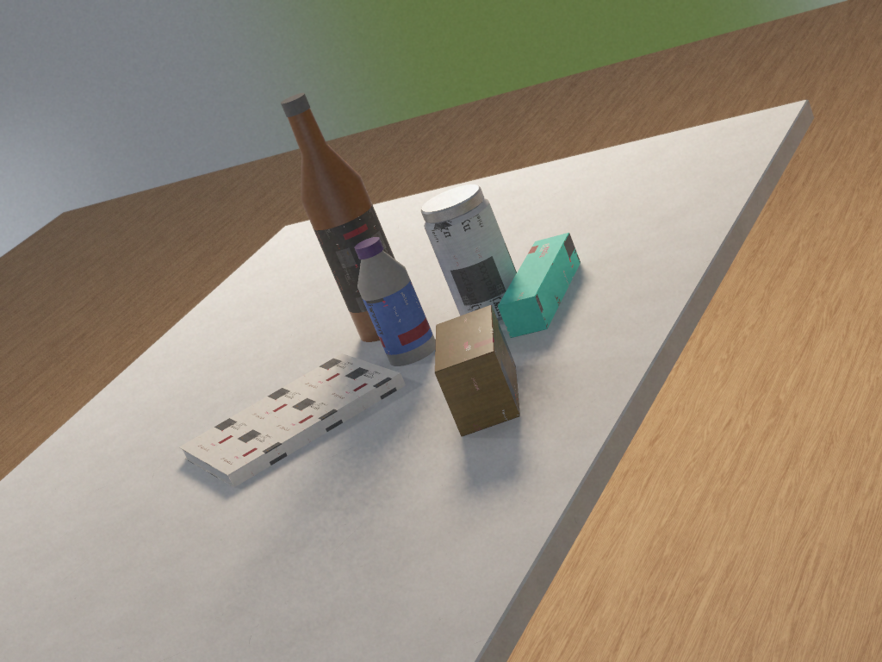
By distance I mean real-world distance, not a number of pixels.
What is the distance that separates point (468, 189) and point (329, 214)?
0.17 meters

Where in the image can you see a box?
[539, 285]

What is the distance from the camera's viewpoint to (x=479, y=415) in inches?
63.73

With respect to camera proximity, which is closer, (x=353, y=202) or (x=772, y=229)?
(x=353, y=202)

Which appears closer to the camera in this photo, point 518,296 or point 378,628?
point 378,628

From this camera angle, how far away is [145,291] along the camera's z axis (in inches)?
237.44

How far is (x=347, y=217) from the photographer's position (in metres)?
1.92

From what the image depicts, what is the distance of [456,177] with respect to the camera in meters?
5.85

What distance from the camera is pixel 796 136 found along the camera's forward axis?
213.8 centimetres

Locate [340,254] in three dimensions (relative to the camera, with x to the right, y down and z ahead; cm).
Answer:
(-11.7, -8.9, 193.9)

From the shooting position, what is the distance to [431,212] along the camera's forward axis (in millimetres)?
1846

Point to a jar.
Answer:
[468,247]

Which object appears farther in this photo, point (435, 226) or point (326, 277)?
point (326, 277)

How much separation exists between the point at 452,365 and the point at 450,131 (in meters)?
4.98

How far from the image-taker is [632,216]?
204.1 centimetres

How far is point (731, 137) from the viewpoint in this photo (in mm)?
2183

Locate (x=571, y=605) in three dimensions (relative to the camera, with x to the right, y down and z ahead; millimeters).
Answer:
(231, 485, 2933)

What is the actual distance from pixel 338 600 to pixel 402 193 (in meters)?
4.58

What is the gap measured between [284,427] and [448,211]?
0.30 meters
